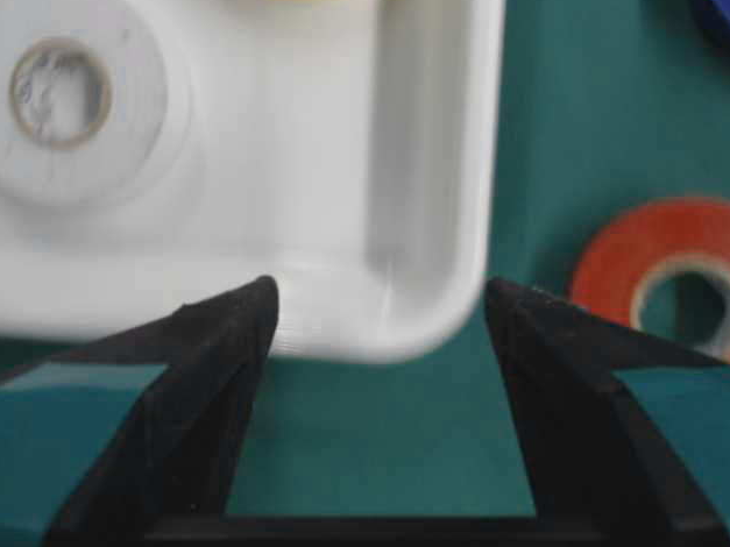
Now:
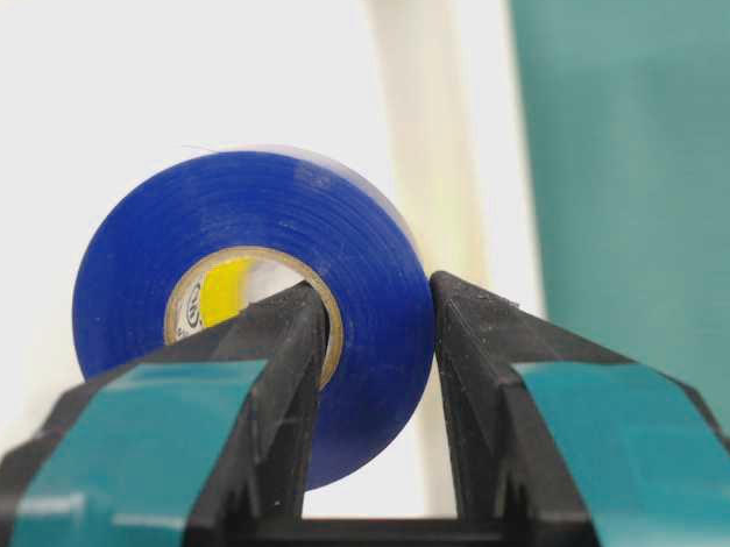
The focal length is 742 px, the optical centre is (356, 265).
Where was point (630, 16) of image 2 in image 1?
out of view
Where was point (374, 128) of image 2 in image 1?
out of view
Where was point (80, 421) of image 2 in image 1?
on the gripper
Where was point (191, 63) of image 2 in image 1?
out of view
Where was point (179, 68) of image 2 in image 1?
out of view
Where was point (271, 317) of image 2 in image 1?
on the gripper
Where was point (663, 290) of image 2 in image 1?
out of view
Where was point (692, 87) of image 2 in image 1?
out of view
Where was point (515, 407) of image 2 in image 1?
on the gripper
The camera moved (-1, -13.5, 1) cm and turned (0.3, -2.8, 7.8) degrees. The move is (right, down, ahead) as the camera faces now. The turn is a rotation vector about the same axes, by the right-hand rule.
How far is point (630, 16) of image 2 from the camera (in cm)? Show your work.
Same point in image 1: out of view, so can't triangulate
Depth ≈ 22.4 cm
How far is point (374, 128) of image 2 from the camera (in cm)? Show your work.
Same point in image 1: out of view, so can't triangulate
Depth ≈ 23.7 cm
